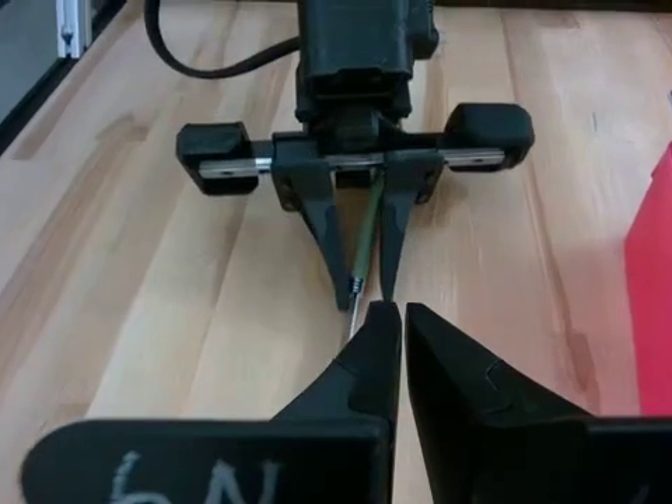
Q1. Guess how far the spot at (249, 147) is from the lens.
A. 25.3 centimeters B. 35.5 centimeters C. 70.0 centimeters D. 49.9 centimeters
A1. A. 25.3 centimeters

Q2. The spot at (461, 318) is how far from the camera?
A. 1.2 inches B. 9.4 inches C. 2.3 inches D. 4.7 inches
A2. B. 9.4 inches

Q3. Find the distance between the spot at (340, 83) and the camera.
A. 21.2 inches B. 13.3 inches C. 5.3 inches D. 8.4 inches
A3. D. 8.4 inches

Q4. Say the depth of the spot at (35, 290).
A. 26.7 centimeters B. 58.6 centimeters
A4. A. 26.7 centimeters

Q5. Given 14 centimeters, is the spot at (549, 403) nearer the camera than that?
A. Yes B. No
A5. A. Yes

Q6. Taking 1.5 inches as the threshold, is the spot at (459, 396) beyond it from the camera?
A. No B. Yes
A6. B. Yes

